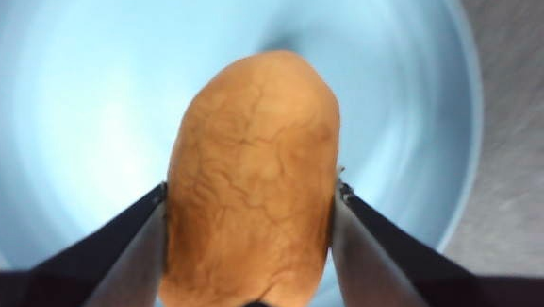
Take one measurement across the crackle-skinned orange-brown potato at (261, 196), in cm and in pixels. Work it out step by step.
True size ≈ 4.4 cm
Opposite edges: (168, 188), (331, 202)
Size in pixels = sqrt((331 - 168)^2 + (202 - 188)^2) = 164 px
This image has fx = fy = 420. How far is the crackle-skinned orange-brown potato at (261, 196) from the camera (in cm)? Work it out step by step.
Depth = focal length * true size / size in pixels = 420 * 4.4 / 164 = 11.3 cm
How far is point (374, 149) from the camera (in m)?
0.178
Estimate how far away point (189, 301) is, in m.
0.109
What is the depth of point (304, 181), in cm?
10.7
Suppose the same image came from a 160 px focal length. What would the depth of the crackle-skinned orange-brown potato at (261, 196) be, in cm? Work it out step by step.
Depth = focal length * true size / size in pixels = 160 * 4.4 / 164 = 4.3 cm
